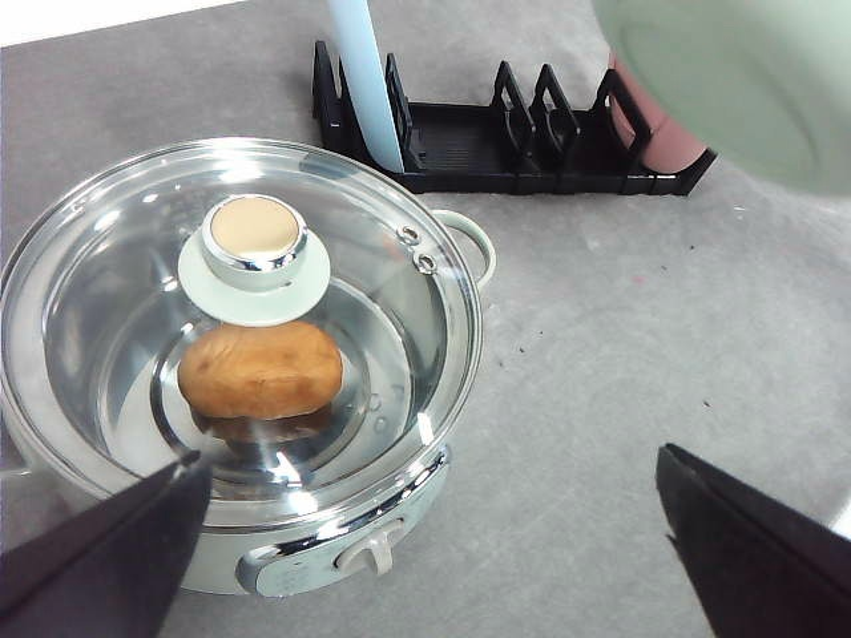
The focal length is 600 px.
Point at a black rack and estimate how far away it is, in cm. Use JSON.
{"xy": [500, 146], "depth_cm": 65.3}
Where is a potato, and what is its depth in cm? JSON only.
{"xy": [279, 371], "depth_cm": 34.8}
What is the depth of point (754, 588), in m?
0.082
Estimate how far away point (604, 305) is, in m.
0.564
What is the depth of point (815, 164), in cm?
28.8
